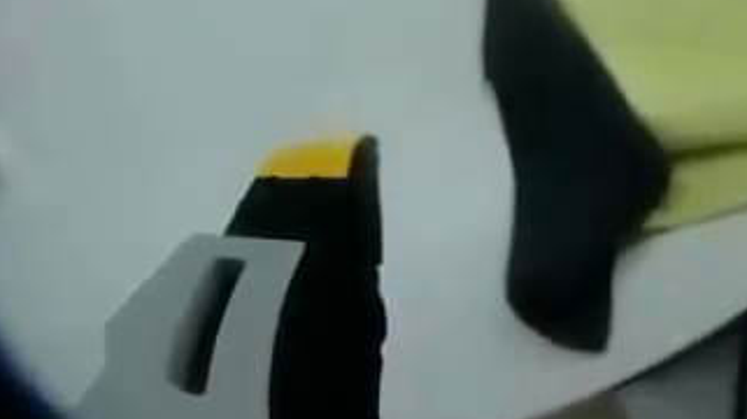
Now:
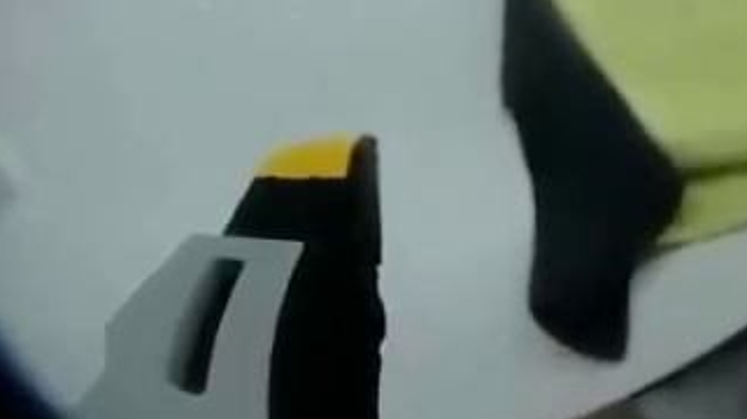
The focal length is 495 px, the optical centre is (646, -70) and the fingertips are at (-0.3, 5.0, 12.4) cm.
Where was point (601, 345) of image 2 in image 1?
[581, 336]
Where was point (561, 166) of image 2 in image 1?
[545, 144]
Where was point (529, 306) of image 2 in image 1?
[507, 293]
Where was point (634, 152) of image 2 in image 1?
[619, 130]
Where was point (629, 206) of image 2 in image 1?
[613, 188]
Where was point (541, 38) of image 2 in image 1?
[524, 4]
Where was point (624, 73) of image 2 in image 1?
[611, 44]
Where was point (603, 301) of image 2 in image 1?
[586, 289]
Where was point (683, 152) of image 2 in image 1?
[670, 131]
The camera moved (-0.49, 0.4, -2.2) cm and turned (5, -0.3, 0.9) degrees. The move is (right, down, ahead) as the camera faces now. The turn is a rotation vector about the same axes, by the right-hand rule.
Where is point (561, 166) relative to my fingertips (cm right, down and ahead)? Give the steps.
In image 1: (545, 144)
Lens distortion: too large to triangulate
Depth ≈ 28.2 cm
Right of the camera ≈ -5.3 cm
Down from the camera ≈ 14.8 cm
From the fingertips = (right, down, depth) - fingertips = (-5.3, 14.8, 28.2) - (-0.3, 5.0, 12.4) = (-5.0, 9.8, 15.8) cm
Between the fingers? no
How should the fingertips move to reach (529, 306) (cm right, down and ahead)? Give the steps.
In image 1: (507, 293)
Lens distortion: significant, but it mostly cancels in the depth
With the camera's turn undone = (507, 293) rotated by (-5, 0.3, -0.9) degrees = (506, 366)
Disparity in y = 366 - 306 = 60 px
Pixels from centre = 366 - (-70) = 436 px
Depth = (focal length * move down - pixels from centre * move ahead) / disparity = (495 * 0.4 - 436 * (-2.2)) / 60 = (198 - (-959.2)) / 60 = 1157.2 / 60 = 19.3 cm
Right of the camera ≈ -6.0 cm
Down from the camera ≈ 19.1 cm
From the fingertips = (right, down, depth) - fingertips = (-6.0, 19.1, 19.3) - (-0.3, 5.0, 12.4) = (-5.7, 14.1, 6.9) cm
Between the fingers? no
